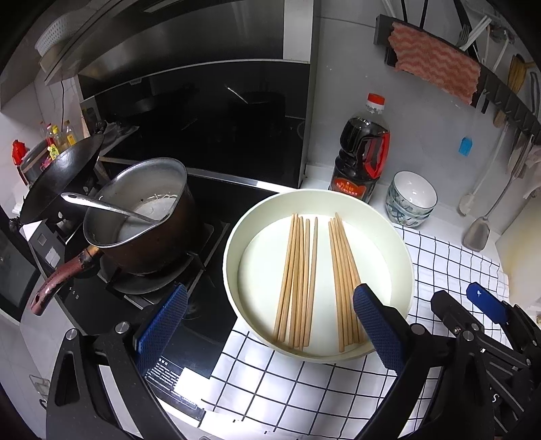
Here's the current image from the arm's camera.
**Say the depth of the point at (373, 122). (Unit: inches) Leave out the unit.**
12.0

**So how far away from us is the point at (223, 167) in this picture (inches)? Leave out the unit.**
19.9

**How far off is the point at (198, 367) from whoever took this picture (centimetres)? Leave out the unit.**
23.9

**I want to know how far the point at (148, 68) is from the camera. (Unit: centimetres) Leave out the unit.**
32.7

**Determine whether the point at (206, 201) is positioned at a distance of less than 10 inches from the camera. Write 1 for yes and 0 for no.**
0

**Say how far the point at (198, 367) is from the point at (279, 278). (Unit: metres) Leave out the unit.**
0.190

